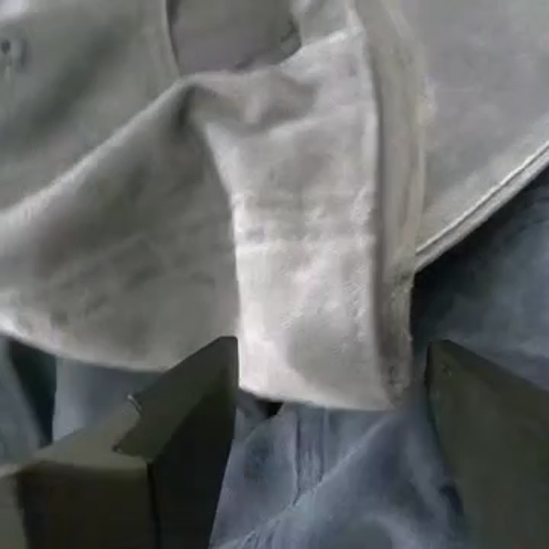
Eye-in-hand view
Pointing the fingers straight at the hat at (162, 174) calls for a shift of 46mm to the left and 37mm up.
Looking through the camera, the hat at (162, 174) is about 132mm away.
